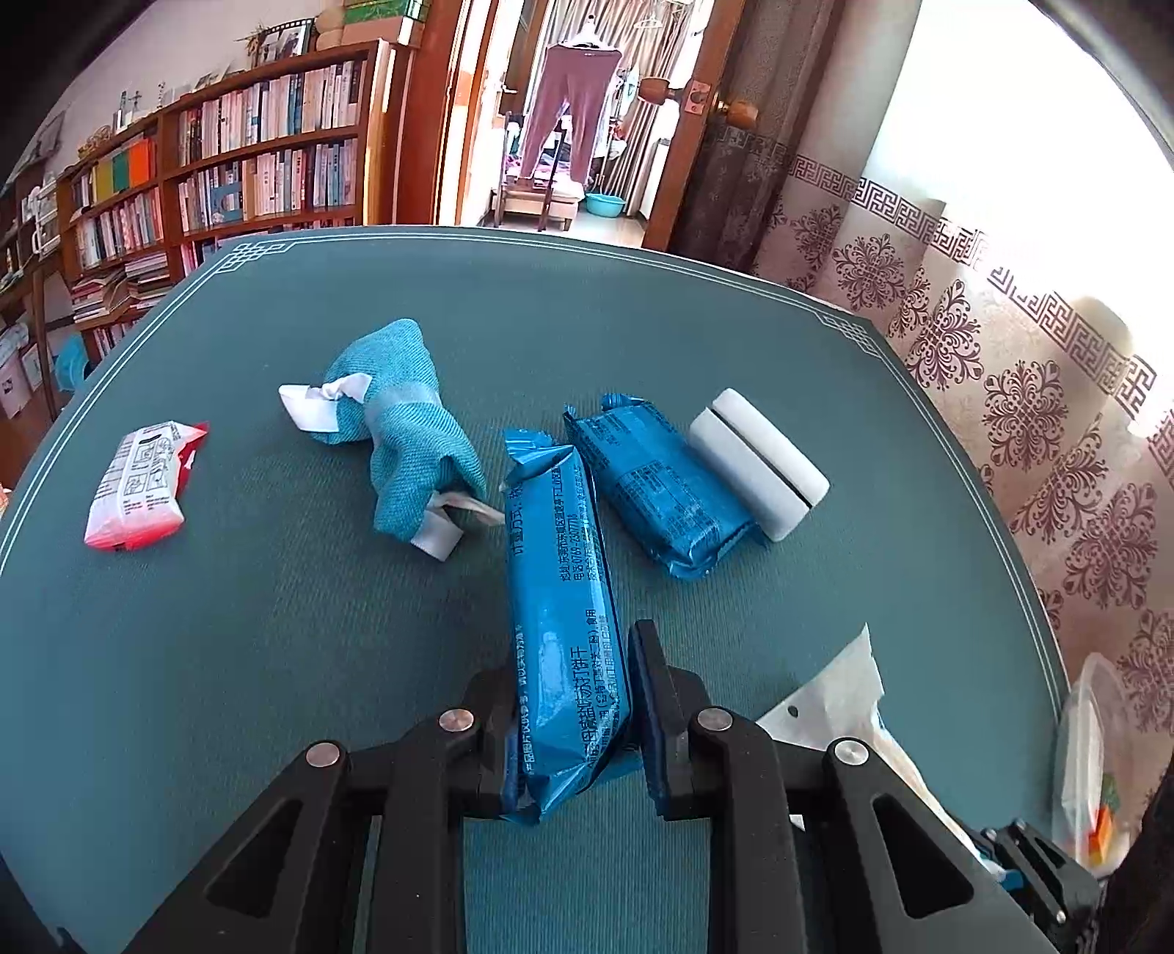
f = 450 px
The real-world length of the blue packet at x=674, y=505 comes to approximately 0.079 m.
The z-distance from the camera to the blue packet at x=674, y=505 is 0.173 m.
